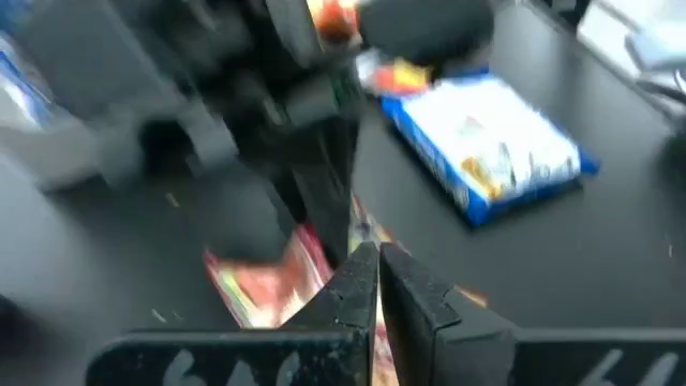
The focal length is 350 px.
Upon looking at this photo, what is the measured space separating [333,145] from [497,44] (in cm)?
35.8

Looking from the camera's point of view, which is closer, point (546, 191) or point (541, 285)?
point (541, 285)

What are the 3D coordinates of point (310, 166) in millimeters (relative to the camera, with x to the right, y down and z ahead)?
(-15, -13, 149)

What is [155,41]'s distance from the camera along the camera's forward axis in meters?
0.095

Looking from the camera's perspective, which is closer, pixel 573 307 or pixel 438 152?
pixel 573 307

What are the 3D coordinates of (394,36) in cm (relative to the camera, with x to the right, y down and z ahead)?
(1.6, -5.1, 11.2)

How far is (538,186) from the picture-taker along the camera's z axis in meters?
0.255

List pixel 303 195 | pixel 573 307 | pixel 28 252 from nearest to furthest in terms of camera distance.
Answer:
1. pixel 303 195
2. pixel 573 307
3. pixel 28 252

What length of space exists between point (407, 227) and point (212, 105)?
0.160 meters

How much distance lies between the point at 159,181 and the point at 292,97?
0.648 ft

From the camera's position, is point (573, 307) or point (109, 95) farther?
point (573, 307)

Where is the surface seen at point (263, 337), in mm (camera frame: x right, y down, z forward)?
(-8, 14, 35)

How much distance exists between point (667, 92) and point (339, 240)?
39.1 cm

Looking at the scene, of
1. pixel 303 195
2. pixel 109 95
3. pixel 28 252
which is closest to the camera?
pixel 109 95

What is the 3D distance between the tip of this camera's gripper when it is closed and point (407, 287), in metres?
0.036

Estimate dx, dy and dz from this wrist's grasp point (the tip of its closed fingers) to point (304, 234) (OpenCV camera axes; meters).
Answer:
(-0.029, -0.001, 0.053)

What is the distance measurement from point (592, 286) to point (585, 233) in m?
0.042

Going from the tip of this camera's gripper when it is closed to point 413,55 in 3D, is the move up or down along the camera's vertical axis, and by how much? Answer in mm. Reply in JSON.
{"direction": "up", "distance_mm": 64}

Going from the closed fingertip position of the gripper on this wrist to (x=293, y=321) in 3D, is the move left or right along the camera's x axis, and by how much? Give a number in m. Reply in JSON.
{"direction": "left", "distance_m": 0.019}

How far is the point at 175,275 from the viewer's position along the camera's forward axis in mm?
234

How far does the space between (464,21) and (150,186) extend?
0.890ft

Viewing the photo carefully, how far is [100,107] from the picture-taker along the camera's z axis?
0.102 m

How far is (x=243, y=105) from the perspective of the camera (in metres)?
0.146

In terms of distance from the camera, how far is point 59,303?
22.3cm

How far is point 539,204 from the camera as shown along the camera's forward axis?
26.4 centimetres

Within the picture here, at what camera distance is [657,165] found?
285mm

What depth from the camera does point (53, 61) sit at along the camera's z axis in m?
0.094
